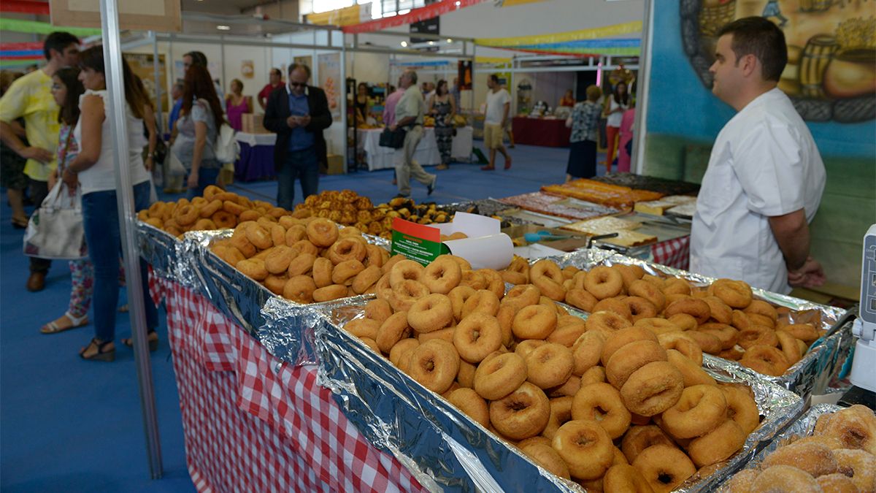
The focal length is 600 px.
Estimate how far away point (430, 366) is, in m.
1.251
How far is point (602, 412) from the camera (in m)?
1.129
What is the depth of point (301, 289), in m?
1.869
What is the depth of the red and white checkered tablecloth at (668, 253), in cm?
330.2
